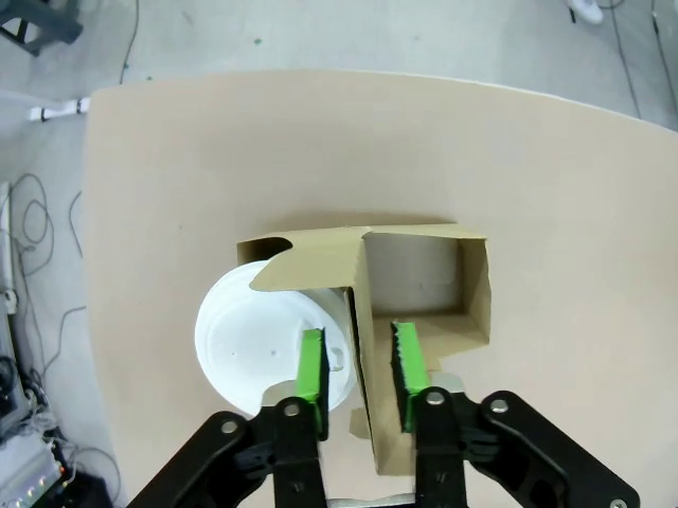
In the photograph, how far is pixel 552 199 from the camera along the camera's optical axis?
336 millimetres

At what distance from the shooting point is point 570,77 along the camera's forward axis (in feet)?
3.448

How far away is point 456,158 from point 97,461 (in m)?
2.031

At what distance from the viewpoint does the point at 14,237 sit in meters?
1.282

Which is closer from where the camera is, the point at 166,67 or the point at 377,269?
the point at 377,269

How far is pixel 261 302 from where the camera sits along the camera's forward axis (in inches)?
7.57

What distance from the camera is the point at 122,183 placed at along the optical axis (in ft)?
1.175

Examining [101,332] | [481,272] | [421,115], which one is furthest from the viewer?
[101,332]

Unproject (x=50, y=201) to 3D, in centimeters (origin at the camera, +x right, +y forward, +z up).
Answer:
(-118.5, 125.3, 23.9)

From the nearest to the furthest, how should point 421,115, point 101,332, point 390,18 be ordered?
point 421,115 < point 101,332 < point 390,18

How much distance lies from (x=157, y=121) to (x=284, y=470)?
1.212ft

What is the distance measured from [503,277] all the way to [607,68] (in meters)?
1.282

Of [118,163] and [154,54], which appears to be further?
[154,54]

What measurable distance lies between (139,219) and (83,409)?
5.232ft

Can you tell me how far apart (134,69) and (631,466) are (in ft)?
5.747

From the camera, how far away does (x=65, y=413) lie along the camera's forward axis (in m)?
1.413

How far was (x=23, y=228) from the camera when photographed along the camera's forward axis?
127.5cm

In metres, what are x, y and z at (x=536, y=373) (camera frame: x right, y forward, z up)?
(0.210, 0.360, -0.121)

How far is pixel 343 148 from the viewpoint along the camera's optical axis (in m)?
0.342

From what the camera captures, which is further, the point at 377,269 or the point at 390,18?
the point at 390,18

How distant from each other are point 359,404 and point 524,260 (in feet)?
0.721

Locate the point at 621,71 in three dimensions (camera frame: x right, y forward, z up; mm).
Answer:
(1048, 1022, 699)

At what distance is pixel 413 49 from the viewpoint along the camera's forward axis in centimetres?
109.0
